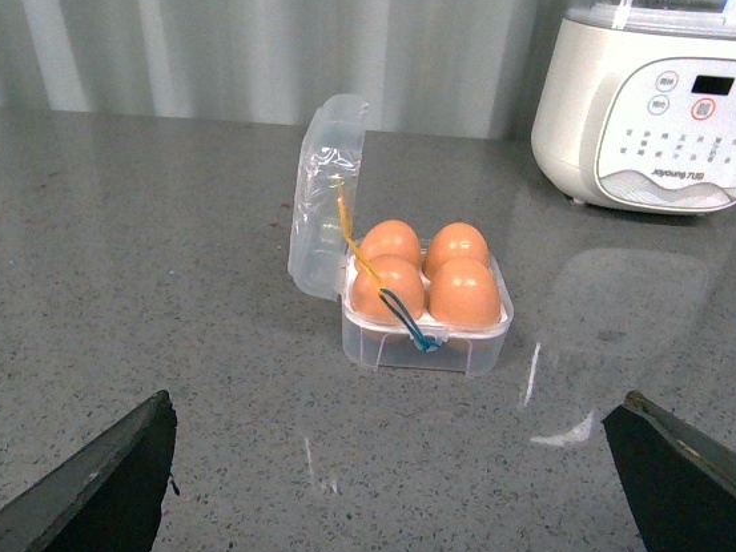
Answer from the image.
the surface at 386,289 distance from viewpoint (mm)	289
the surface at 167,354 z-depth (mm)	309
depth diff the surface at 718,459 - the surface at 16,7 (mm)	-613
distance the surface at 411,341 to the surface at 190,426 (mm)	126
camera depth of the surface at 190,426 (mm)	263
